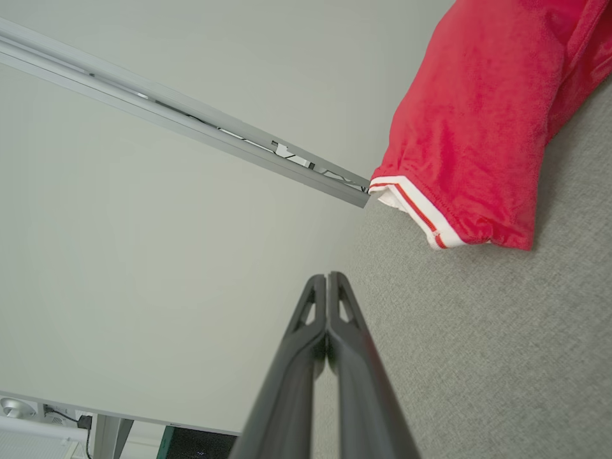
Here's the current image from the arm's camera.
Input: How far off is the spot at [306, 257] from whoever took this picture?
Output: approx. 81.3 cm
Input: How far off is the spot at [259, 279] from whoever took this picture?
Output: approx. 83.6 cm
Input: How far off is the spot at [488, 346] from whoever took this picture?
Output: approx. 16.6 cm
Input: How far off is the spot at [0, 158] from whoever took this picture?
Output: approx. 68.5 cm
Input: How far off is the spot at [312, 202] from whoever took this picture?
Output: approx. 75.8 cm
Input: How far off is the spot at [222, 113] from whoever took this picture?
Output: approx. 68.1 cm
